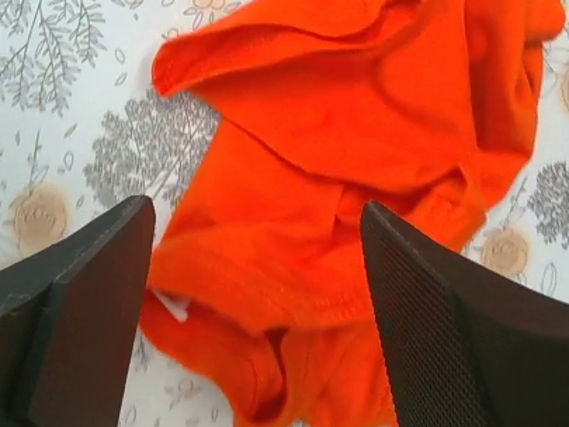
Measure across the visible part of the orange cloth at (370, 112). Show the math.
True size ~ 18.4 cm
Edges: (156, 60), (530, 152)
Size in the image = sqrt((530 - 156)**2 + (152 - 60)**2) = 385 px
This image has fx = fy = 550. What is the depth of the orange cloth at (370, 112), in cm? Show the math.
Depth = focal length * true size / size in the image = 550 * 18.4 / 385 = 26.3 cm
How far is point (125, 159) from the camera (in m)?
0.284
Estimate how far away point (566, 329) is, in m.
0.064
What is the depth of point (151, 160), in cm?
28.5
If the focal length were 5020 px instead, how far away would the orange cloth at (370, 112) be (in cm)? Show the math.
Depth = focal length * true size / size in the image = 5020 * 18.4 / 385 = 239.9 cm
